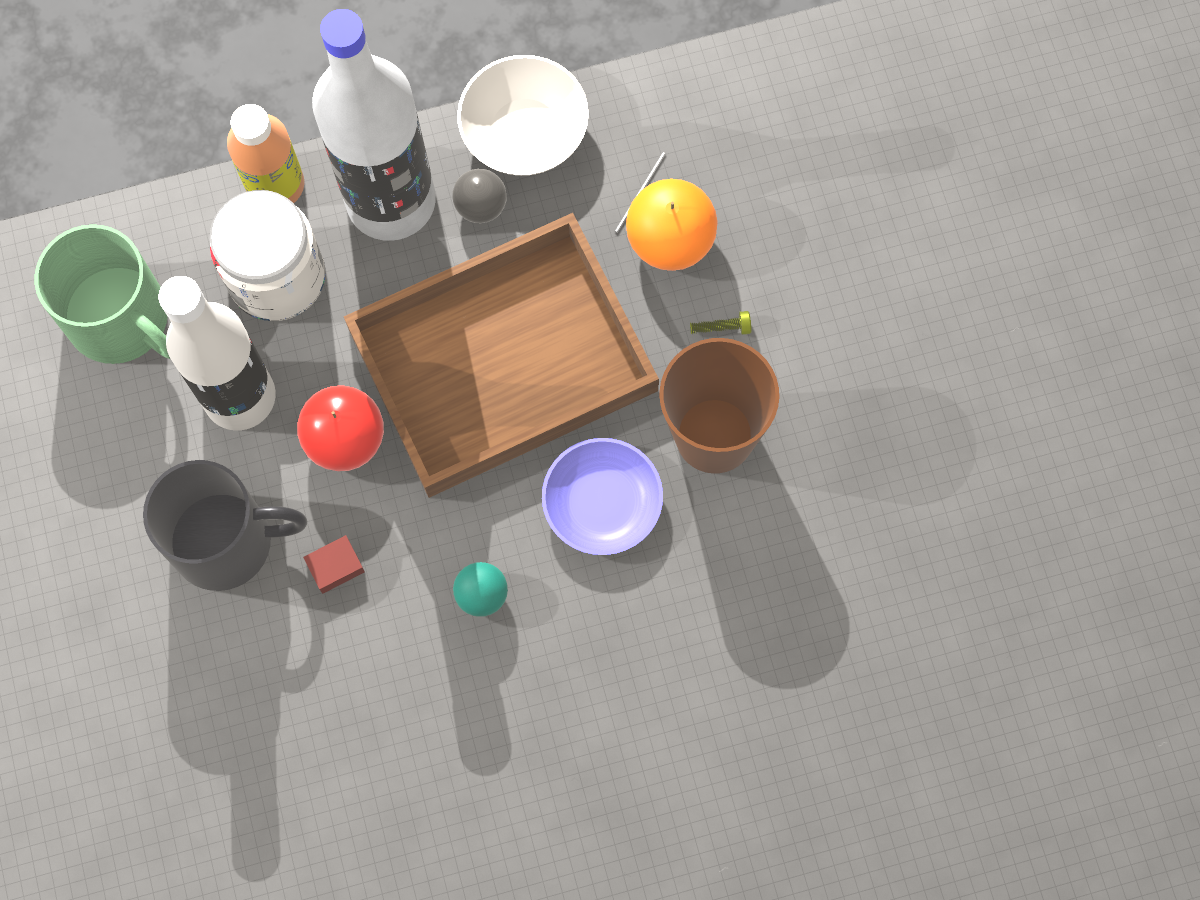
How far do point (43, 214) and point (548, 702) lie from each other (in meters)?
0.597

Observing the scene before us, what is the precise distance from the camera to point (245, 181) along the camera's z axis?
1722 millimetres

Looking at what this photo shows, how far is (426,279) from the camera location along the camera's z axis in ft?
5.617

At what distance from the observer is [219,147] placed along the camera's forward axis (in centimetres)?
276.6

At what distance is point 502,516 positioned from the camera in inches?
66.39

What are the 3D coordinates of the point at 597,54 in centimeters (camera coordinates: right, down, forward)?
(-0.3, -52.6, 279.4)

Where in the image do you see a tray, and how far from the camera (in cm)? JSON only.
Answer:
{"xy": [501, 354], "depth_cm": 172.2}

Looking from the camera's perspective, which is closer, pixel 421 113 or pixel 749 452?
pixel 749 452

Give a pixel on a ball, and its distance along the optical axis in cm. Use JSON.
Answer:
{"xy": [480, 589], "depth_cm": 162.6}

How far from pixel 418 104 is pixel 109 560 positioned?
1.233 meters

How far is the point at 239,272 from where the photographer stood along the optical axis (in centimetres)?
164.9

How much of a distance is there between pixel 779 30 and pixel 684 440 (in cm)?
42.4

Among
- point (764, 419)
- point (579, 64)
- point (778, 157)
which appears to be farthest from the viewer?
point (579, 64)

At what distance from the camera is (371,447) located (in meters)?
1.661

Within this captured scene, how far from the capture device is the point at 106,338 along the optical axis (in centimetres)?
167.3

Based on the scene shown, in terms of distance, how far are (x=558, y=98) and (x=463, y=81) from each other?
1037 mm

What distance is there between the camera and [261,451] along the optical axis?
67.16 inches

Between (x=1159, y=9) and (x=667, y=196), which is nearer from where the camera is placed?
(x=667, y=196)

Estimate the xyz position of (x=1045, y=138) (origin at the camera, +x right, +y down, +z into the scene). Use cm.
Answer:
(37.6, -26.3, 177.1)
